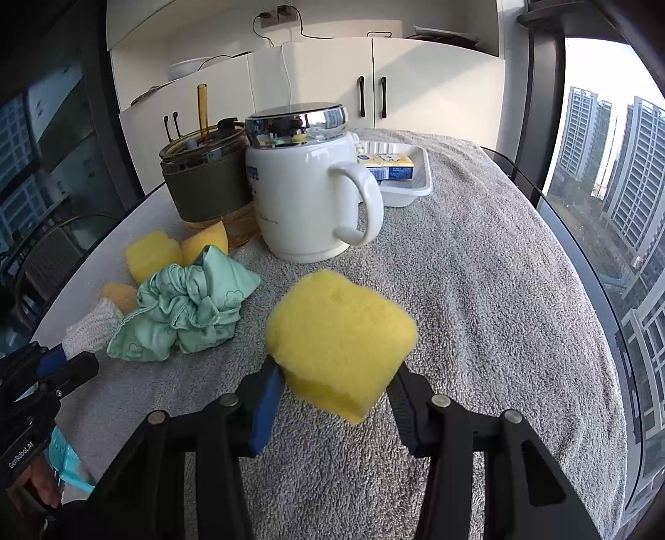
measured depth of the yellow sponge near (341, 332) - 10.4 cm
the white tray near (410, 189) range from camera - 22.5 cm
depth of the surface at (329, 370) - 9.5 cm
